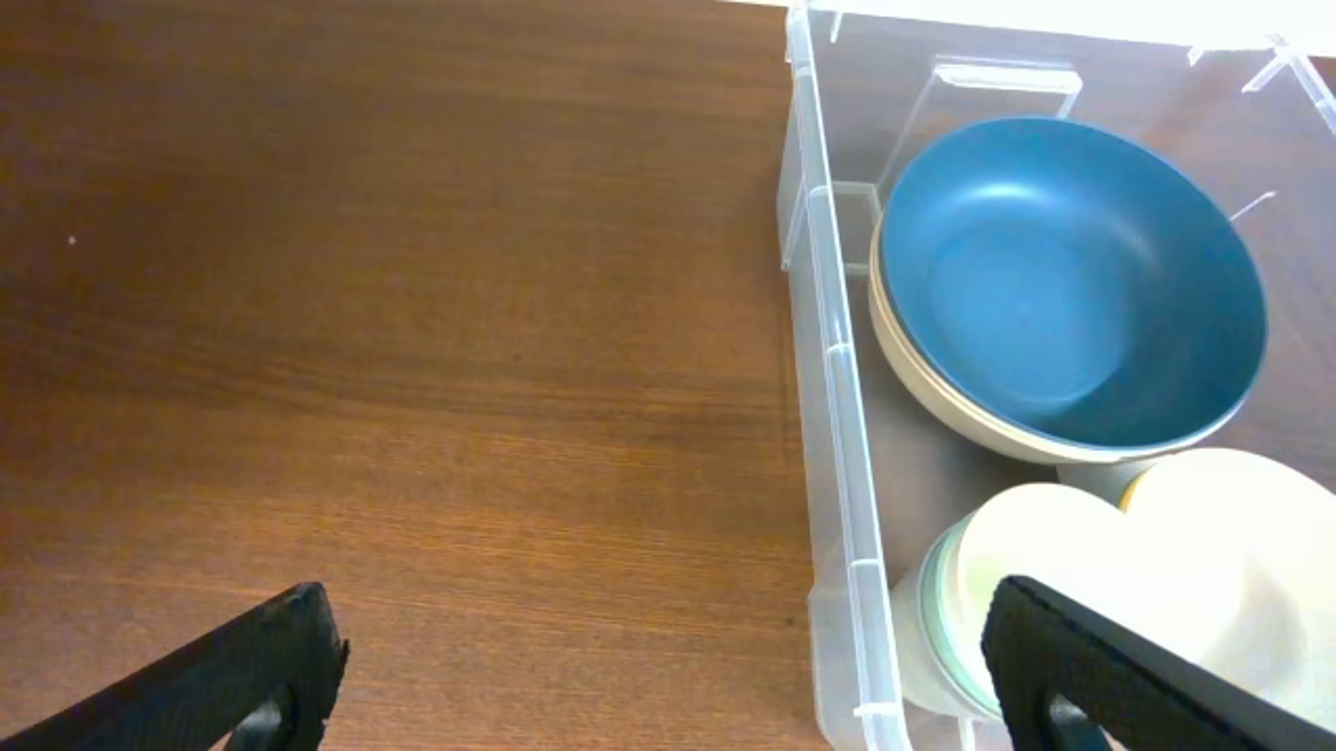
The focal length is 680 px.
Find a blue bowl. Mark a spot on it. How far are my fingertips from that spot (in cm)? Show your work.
Where the fingertips would meet: at (664, 617), depth ~ 9.5 cm
Blue bowl: at (1074, 284), depth ~ 40.6 cm
Forward = object depth - fingertip depth = 40.6 - 9.5 = 31.1 cm
Right of the fingertips ~ 24.4 cm
Down from the fingertips ~ -9.0 cm
Total distance = sqrt(forward**2 + right**2 + down**2) = sqrt(31.1**2 + 24.4**2 + (-9.0)**2) = 40.5 cm
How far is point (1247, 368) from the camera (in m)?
0.330
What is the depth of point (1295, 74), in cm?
35.8
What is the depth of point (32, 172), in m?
0.444
